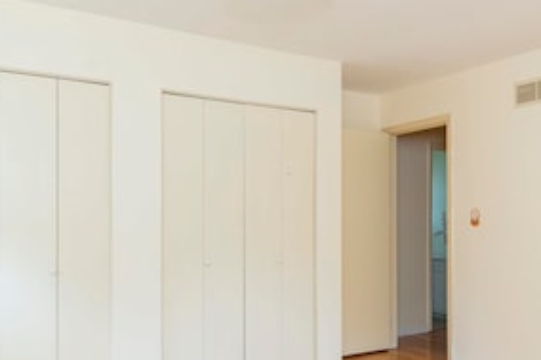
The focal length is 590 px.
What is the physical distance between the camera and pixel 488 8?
3.51 m

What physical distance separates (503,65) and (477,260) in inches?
63.0

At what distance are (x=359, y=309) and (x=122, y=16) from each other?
10.3 ft

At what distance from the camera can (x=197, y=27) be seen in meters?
4.26

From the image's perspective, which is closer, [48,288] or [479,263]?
[48,288]

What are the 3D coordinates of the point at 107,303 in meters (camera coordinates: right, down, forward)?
(-1.00, 0.80, 4.02)

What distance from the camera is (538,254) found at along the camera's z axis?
13.6ft

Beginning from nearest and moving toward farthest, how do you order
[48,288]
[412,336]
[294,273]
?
[48,288]
[294,273]
[412,336]

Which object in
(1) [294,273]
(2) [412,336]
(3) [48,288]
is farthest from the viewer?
(2) [412,336]

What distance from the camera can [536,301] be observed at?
13.5 feet

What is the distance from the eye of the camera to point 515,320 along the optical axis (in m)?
4.29

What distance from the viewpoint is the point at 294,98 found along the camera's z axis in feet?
15.5

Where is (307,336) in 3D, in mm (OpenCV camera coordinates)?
(303, 1244, 4667)

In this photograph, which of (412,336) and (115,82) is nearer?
(115,82)

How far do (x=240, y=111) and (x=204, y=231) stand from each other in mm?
922

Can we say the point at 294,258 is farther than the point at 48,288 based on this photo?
Yes

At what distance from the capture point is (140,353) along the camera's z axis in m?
4.06

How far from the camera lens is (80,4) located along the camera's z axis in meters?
3.95

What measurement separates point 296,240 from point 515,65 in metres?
2.20

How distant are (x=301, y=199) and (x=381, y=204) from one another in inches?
50.5

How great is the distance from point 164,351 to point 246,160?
1.46 meters

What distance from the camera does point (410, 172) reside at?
6.21 m

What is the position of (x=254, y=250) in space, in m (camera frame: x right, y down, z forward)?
(-0.10, 0.53, 4.53)
